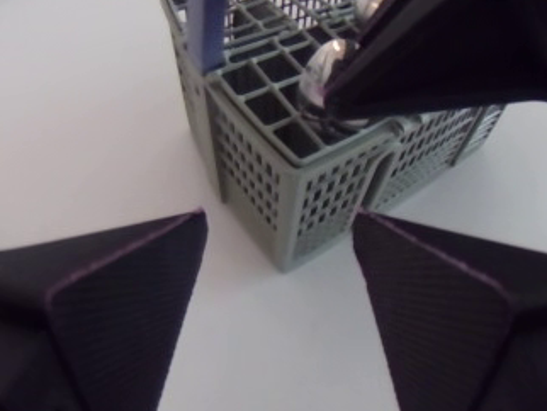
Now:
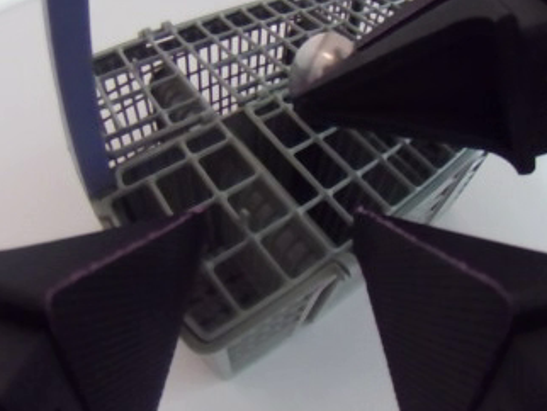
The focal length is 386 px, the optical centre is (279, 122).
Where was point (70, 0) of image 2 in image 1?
out of view
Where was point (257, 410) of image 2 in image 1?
[309, 303]
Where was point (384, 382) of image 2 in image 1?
hidden
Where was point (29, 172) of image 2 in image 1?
[108, 101]
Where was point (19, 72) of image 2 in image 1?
[94, 21]
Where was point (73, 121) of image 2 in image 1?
[208, 8]
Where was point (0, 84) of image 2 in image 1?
[76, 31]
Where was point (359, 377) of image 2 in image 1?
hidden
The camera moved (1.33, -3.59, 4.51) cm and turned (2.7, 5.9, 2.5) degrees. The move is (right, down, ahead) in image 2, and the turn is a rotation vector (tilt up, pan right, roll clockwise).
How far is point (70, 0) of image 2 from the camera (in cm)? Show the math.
In image 1: out of view, so can't triangulate
Depth ~ 7.7 cm
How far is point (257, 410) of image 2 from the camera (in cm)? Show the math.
In image 1: (309, 303)
Lens distortion: too large to triangulate
Depth ~ 16.6 cm
